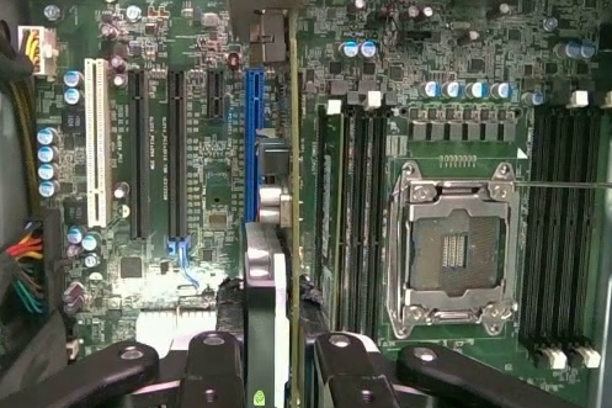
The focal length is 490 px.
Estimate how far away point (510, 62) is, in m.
0.268
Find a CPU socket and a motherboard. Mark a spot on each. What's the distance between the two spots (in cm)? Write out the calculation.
CPU socket: pixel (454, 227), depth ≈ 27.3 cm
Motherboard: pixel (448, 95), depth ≈ 26.0 cm
Difference across the image ≈ 7.3 cm
Depth difference = 27.3 − 26.0 = 1.3 cm
Distance = √(difference across the image² + depth difference²) = √(7.3² + 1.3²) = 7.4 cm
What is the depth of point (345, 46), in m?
0.252
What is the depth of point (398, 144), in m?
0.268
